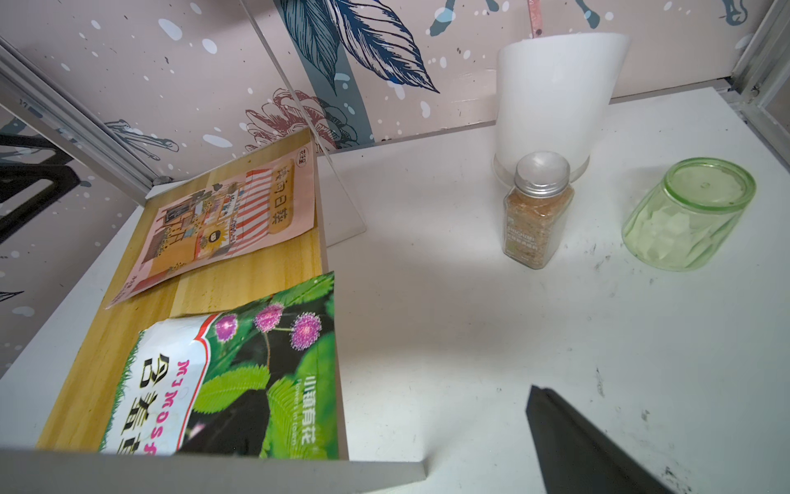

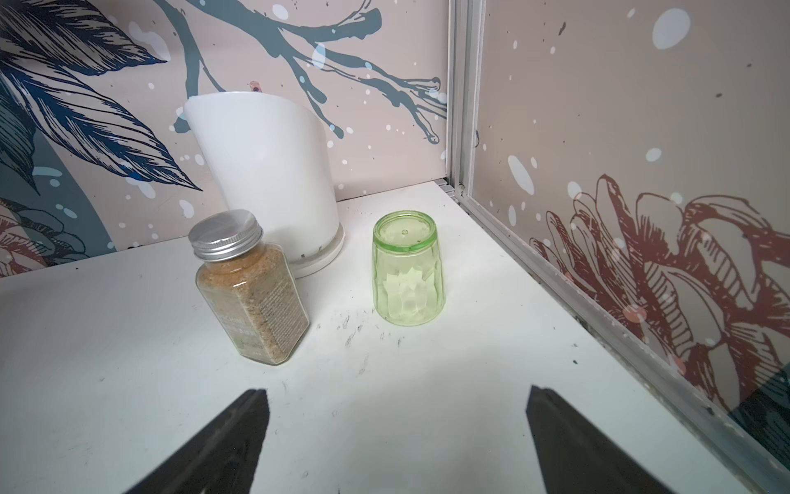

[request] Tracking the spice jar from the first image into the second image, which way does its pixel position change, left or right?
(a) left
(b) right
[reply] a
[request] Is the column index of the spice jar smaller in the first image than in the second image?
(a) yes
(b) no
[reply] b
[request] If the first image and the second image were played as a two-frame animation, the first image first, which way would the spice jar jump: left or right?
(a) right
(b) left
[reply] b
